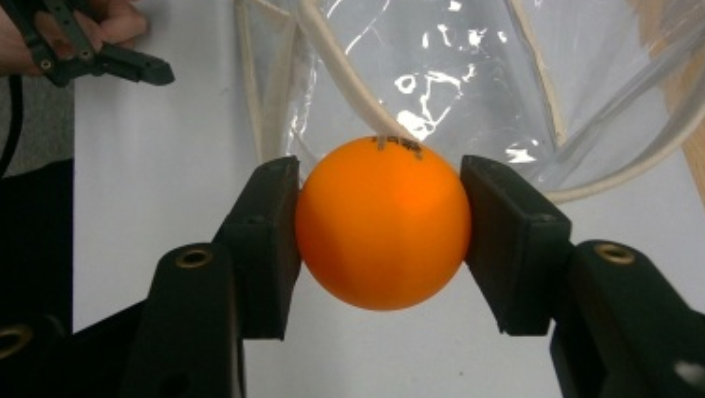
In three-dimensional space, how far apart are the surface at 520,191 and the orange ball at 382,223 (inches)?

1.2

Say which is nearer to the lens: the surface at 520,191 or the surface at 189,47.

surface at 520,191

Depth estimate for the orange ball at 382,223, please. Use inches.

3.5

